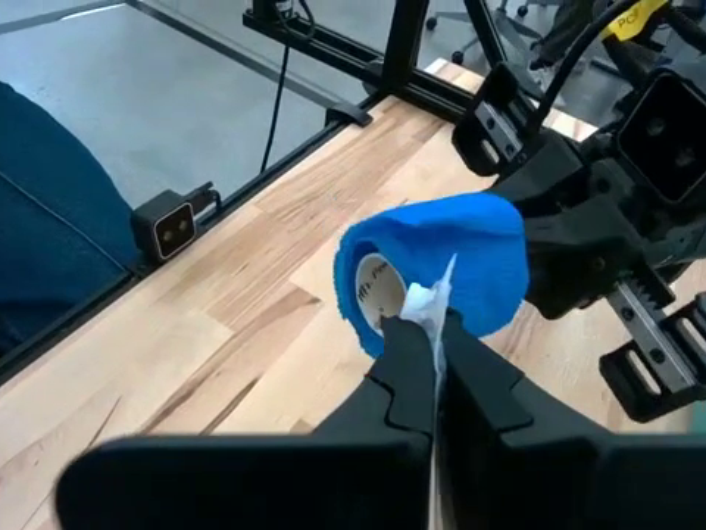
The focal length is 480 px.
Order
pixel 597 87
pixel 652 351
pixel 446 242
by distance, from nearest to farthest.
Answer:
pixel 446 242
pixel 652 351
pixel 597 87

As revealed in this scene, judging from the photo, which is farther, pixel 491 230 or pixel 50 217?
pixel 50 217

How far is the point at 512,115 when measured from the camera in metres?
0.26

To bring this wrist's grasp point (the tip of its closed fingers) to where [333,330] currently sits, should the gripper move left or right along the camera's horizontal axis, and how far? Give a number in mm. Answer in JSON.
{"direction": "left", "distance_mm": 34}

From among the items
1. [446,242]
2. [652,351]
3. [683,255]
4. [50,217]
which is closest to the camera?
[446,242]

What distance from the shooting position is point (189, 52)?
220.9 cm

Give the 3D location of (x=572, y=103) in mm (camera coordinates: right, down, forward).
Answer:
(1134, -830, 2368)

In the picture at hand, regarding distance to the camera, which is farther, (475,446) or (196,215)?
(196,215)

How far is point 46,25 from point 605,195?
2627 mm

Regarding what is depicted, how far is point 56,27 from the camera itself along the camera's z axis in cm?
214.4

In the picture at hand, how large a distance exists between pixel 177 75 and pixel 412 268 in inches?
87.03

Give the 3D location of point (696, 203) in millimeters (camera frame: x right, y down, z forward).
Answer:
(150, -27, 197)

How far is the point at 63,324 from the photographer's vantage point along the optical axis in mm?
386

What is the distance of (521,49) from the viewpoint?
8.255 feet

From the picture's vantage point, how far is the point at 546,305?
22.1 centimetres

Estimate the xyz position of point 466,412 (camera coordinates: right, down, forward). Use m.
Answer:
(0.017, 0.022, 0.071)

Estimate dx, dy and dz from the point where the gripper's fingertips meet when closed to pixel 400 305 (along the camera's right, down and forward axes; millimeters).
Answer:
(-1, -4, 50)

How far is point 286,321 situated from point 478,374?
359mm

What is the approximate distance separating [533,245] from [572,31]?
2469 mm

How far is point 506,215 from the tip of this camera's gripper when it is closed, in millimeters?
65

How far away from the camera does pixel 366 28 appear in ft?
8.65

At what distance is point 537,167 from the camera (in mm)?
210

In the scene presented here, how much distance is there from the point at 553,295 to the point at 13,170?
0.53 metres

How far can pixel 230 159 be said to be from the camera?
68.57 inches

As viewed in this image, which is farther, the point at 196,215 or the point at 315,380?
the point at 196,215

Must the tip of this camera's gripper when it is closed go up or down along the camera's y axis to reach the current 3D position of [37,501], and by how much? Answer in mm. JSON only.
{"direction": "down", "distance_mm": 128}

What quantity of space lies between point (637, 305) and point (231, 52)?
2403mm
